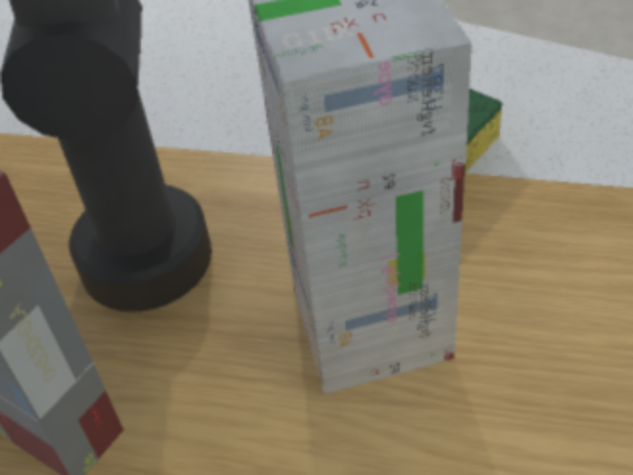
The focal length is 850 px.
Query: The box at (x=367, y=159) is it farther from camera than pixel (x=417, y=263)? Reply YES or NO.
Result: NO.
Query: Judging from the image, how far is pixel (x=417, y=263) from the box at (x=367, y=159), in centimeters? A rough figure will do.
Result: Approx. 8 cm.
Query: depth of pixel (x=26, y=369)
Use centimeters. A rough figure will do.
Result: Approx. 38 cm.
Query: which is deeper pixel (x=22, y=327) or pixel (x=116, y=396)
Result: Pixel (x=116, y=396).
